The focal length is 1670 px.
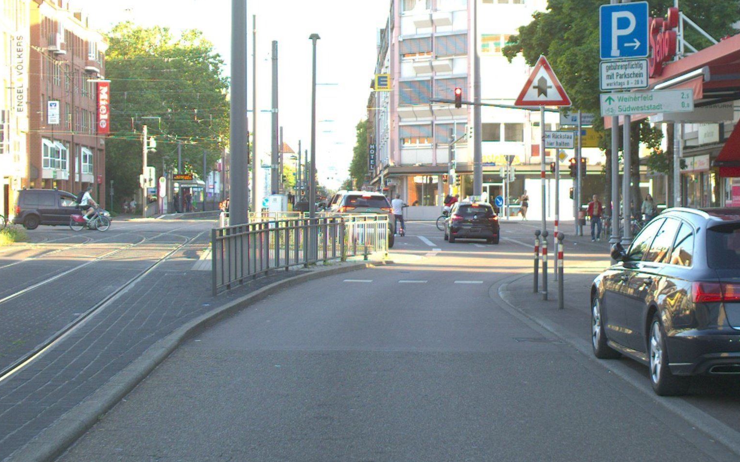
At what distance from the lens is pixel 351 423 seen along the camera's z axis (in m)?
11.3

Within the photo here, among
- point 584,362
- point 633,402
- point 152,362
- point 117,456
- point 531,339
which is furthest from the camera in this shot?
point 531,339

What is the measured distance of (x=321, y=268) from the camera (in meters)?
31.6

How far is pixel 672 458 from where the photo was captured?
10.0 m

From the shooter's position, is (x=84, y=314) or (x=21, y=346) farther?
(x=84, y=314)

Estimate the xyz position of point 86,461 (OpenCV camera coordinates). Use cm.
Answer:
(-165, 133, 968)

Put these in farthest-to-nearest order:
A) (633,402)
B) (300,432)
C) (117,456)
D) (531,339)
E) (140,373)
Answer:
1. (531,339)
2. (140,373)
3. (633,402)
4. (300,432)
5. (117,456)

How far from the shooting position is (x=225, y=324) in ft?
65.0

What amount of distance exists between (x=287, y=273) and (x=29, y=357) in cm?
1483

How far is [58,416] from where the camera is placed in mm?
10911

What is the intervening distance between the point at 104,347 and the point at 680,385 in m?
6.04

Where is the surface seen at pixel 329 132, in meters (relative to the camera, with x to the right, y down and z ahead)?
(-0.81, -1.96, 33.25)

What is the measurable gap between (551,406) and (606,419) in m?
0.70

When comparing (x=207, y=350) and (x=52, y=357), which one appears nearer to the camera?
(x=52, y=357)

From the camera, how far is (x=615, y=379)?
14381 millimetres

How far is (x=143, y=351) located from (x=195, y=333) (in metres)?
1.82

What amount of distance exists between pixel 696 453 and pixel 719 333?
1.78 metres

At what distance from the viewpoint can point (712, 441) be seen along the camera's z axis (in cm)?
1084

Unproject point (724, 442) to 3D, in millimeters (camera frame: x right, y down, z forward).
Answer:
(2266, 1343, 10675)

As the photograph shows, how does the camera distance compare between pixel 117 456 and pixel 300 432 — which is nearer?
pixel 117 456

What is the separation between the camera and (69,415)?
432 inches

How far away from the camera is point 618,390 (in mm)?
13567

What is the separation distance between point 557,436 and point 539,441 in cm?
41
